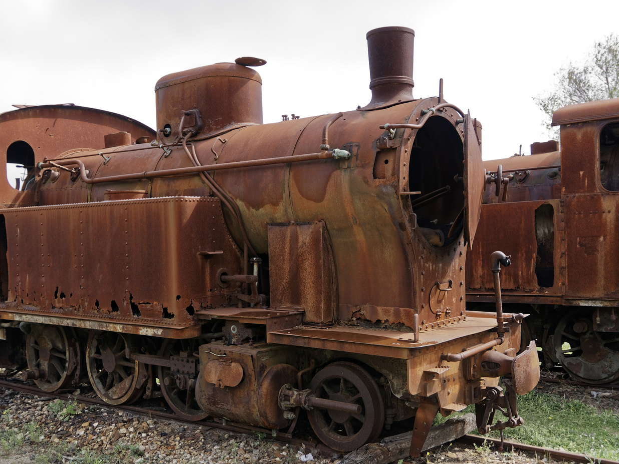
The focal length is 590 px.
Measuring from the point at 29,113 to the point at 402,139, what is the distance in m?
5.43

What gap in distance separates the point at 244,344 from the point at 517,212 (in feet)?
14.0

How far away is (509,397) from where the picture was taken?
4.67 meters

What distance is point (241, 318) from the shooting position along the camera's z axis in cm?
511

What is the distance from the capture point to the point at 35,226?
680cm

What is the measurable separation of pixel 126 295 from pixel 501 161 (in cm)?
598

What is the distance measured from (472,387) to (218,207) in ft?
9.43

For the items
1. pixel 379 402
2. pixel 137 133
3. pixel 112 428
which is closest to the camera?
pixel 379 402

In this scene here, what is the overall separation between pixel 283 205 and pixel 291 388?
62.8 inches

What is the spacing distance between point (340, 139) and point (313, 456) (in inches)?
104

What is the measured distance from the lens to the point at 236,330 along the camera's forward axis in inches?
207

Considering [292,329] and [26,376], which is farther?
[26,376]

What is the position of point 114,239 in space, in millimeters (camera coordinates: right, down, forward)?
(-1923, 79, 5960)

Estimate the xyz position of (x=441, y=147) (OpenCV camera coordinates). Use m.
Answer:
(1.24, -0.80, 5.51)

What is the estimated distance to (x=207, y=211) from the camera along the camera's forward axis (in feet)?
18.6

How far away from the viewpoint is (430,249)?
492cm

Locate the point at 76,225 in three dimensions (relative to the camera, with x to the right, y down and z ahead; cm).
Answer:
(-243, -7, 632)

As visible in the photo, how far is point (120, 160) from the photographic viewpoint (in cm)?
694

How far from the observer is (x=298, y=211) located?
5.19 metres

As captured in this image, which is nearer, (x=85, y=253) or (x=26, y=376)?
(x=85, y=253)

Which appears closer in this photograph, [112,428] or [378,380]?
[378,380]

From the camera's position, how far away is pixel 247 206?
5593mm

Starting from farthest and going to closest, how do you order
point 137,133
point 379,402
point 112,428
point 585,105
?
point 137,133
point 585,105
point 112,428
point 379,402
